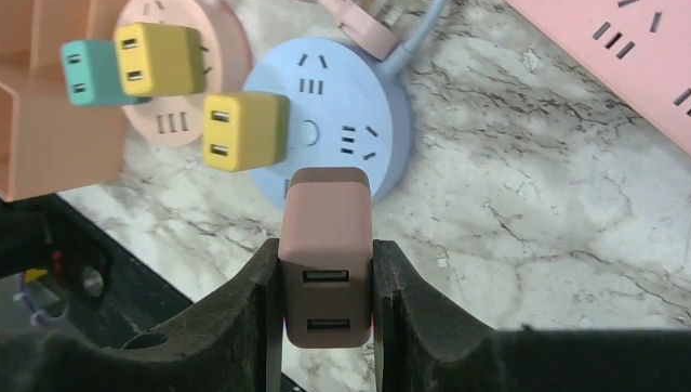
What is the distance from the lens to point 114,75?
30.1cm

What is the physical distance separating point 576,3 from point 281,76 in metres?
0.157

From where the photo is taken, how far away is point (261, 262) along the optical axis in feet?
0.390

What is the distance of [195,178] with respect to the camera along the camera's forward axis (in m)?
0.368

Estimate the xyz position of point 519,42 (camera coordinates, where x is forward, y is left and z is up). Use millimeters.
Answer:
(235, -89, 78)

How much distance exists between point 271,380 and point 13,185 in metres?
0.329

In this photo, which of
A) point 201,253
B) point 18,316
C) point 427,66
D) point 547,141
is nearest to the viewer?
point 547,141

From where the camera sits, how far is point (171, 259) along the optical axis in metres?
0.402

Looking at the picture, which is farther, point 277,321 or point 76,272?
point 76,272

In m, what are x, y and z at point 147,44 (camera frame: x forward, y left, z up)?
(0.262, 0.111, 0.084)

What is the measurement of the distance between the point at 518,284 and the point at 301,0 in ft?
0.691

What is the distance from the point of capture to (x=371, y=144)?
25.5 centimetres

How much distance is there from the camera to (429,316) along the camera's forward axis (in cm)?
8.4

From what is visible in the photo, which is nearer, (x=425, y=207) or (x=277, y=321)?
(x=277, y=321)

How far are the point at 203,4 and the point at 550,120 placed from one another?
0.722ft

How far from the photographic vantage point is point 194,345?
7.0cm

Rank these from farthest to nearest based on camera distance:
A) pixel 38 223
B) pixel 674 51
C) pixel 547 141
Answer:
pixel 38 223 → pixel 547 141 → pixel 674 51

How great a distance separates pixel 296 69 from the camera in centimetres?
26.8

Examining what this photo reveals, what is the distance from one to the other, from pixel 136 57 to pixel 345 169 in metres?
0.173

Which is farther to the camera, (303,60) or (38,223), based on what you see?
(38,223)

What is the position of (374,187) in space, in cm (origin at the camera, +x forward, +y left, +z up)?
(25.9, -1.6, 0.5)

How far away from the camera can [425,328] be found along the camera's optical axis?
7.8 centimetres

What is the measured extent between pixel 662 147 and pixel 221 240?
295mm
